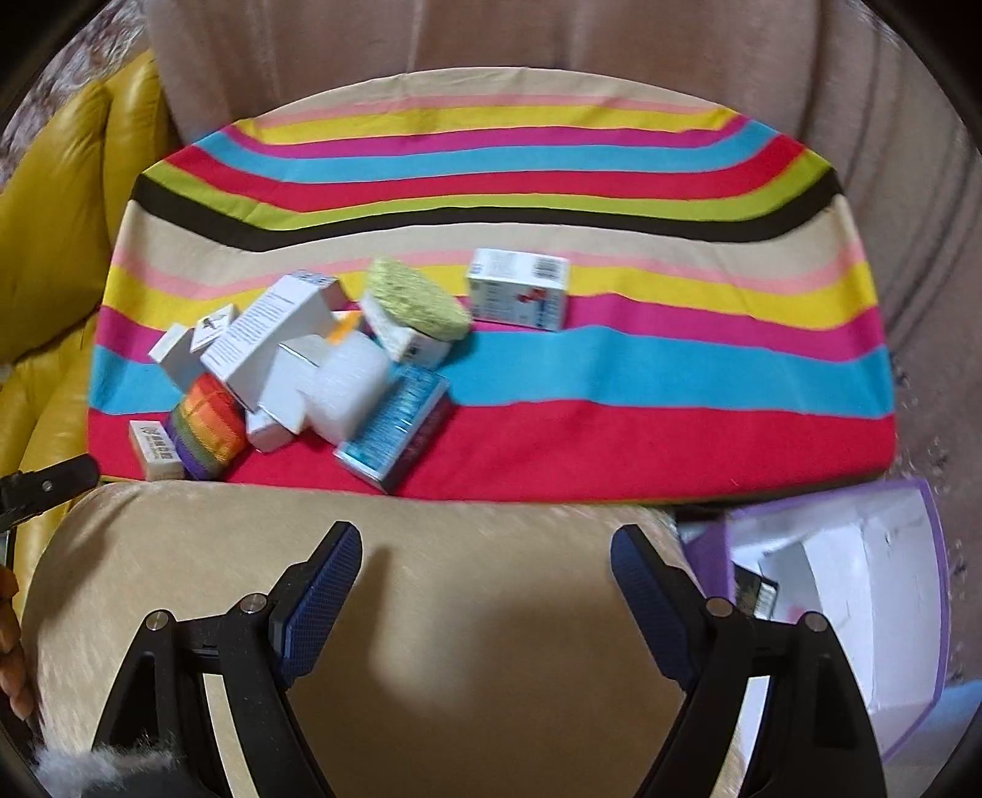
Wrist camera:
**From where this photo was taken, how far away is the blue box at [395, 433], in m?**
It's about 0.192 m away.

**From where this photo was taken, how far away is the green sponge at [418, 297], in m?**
It's about 0.216 m away.

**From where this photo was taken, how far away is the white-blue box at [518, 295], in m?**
It's about 0.244 m away.

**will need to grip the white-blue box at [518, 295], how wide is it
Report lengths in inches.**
Just about 2.6 in.

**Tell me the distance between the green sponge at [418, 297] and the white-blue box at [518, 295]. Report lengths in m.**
roughly 0.069 m

